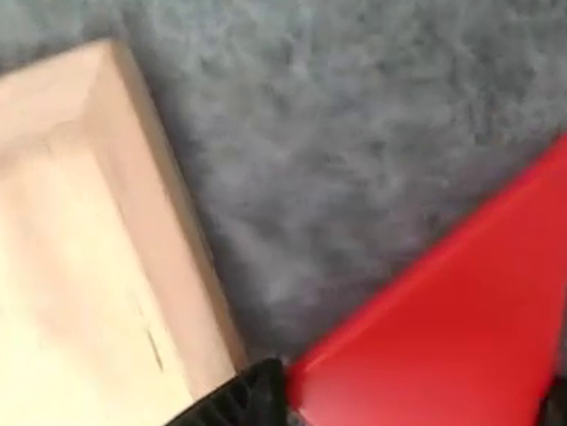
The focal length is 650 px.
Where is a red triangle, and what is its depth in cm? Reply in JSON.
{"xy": [425, 389], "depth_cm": 11.4}
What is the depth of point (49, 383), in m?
0.13
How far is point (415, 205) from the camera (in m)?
0.11
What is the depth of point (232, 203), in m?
0.12
